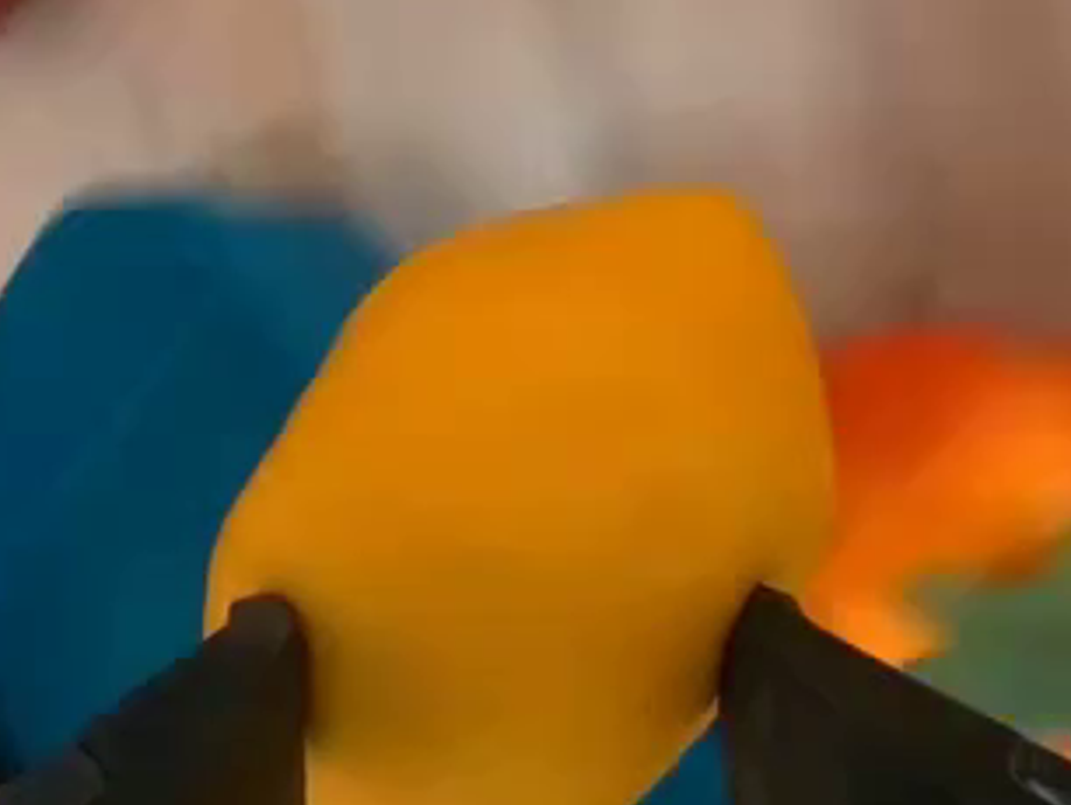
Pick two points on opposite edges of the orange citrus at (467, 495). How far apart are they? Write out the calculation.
Actual span ≈ 4.5 cm
Edge pixels: (310, 388), (715, 663)
Span in the image = √((715 - 310)² + (663 - 388)²) = 490 px
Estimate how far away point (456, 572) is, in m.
0.095
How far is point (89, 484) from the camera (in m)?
0.273
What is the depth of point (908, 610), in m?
0.150
